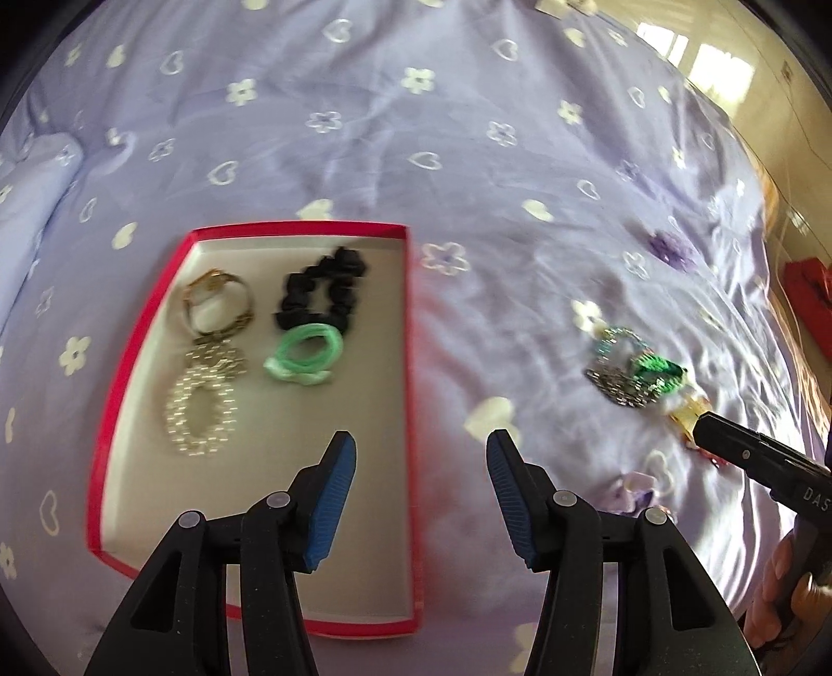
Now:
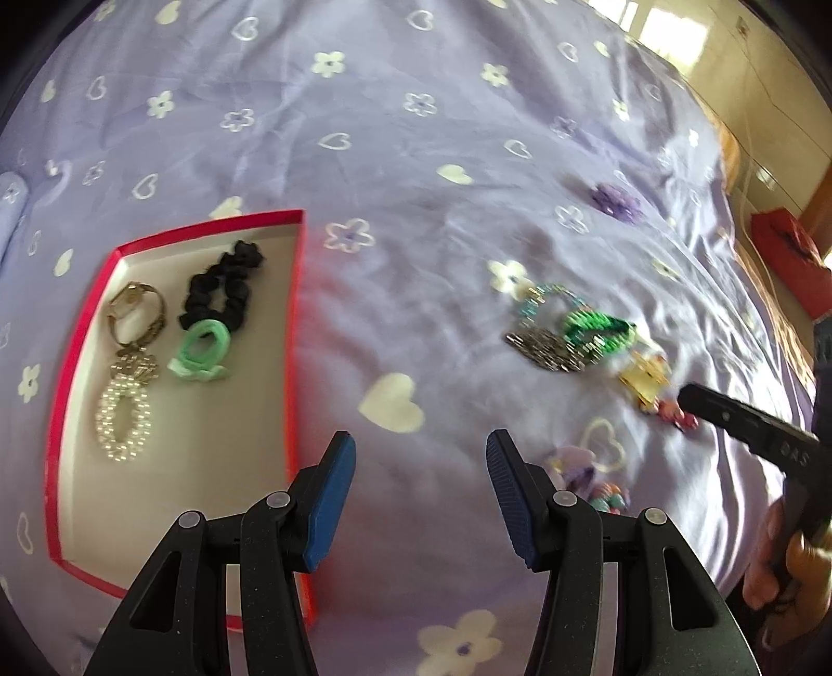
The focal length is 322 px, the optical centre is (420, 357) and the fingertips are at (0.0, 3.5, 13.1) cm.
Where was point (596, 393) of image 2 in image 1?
[654, 428]
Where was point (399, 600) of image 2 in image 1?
[492, 603]
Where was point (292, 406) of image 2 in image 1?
[410, 419]
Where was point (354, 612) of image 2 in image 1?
[452, 613]
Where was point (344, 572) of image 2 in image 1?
[445, 576]
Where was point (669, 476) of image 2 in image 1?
[706, 503]
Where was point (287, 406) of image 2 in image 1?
[411, 417]
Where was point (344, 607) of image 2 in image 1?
[443, 608]
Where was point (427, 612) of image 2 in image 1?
[515, 613]
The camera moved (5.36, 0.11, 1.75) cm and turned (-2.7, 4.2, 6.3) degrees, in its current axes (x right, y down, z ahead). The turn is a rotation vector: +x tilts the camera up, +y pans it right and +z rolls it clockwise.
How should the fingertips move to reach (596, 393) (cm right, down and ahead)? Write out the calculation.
Match in image 1: (654, 428)
Lens distortion: too large to triangulate
Estimated depth ≈ 20.7 cm
Right of the camera ≈ 12.7 cm
Down from the camera ≈ 2.6 cm
From the fingertips = (right, down, depth) - fingertips = (12.7, 2.6, 20.7) - (0.0, 3.5, 13.1) = (12.7, -0.9, 7.6) cm
Between the fingers? no
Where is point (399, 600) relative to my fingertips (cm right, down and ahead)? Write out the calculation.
Match in image 1: (492, 603)
Lens distortion: too large to triangulate
Estimated depth ≈ 12.7 cm
Right of the camera ≈ -1.1 cm
Down from the camera ≈ 12.1 cm
From the fingertips = (right, down, depth) - fingertips = (-1.1, 12.1, 12.7) - (0.0, 3.5, 13.1) = (-1.1, 8.6, -0.4) cm
Between the fingers? no
